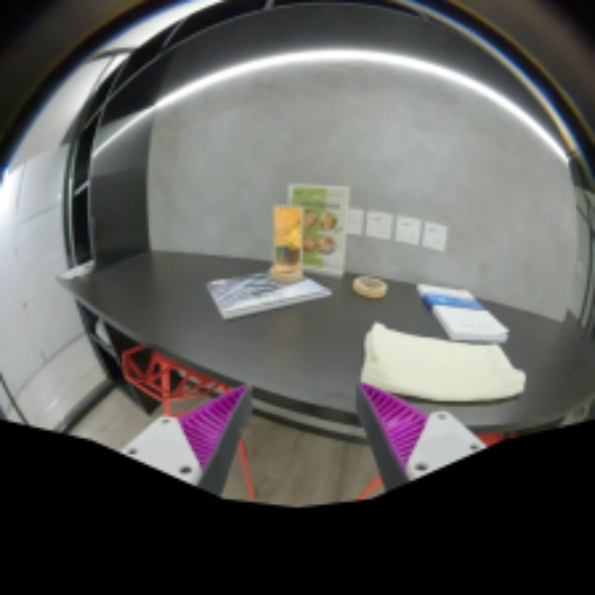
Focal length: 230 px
* **depth at the standing card seen at 317,224:** 75.8 centimeters.
* **measured depth of the point at 399,160:** 62.4 centimeters.
* **pale cream towel position in the image:** 436,362
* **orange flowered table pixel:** Not in the image.
* **the point at 421,455 camera depth:** 6.3 centimeters.
* **distance camera to the dark grey table seen at 293,333:** 47.4 centimeters.
